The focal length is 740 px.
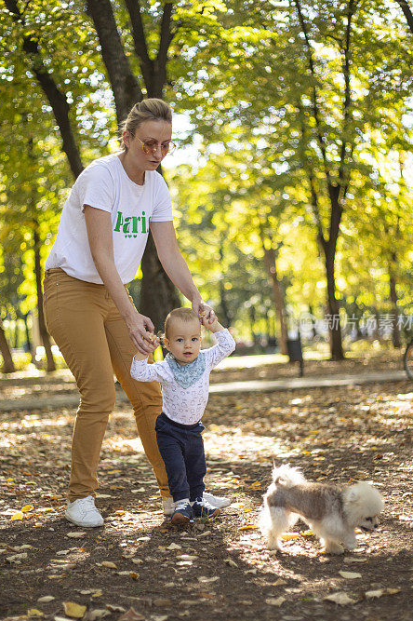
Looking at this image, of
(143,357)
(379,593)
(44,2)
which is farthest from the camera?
(44,2)

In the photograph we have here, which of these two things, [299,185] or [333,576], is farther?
[299,185]

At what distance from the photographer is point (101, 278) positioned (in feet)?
13.9

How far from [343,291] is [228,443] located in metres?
24.6

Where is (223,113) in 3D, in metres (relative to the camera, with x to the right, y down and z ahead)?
(0.36, -4.14, 15.62)

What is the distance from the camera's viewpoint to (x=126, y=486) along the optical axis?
5.87 metres

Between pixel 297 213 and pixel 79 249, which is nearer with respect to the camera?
pixel 79 249

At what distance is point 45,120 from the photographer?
15.1 metres

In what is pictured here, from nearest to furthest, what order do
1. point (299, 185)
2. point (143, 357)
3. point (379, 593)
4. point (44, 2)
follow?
1. point (379, 593)
2. point (143, 357)
3. point (44, 2)
4. point (299, 185)

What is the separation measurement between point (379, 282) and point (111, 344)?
28763 mm

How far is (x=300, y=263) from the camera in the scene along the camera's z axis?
28398 millimetres

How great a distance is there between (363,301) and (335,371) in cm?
1582

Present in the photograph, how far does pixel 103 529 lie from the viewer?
4451mm

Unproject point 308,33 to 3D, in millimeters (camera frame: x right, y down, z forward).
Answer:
(2126, -5768, 15570)

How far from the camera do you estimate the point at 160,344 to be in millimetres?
4495

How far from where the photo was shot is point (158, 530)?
4.36m

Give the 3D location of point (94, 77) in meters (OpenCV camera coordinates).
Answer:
(-2.20, -4.57, 14.58)

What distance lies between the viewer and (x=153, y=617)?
304cm

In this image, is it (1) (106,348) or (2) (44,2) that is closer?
(1) (106,348)

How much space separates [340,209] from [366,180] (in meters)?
1.25

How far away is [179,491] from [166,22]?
9.93 m

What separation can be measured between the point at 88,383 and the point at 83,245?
0.82m

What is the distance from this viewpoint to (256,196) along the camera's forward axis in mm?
20454
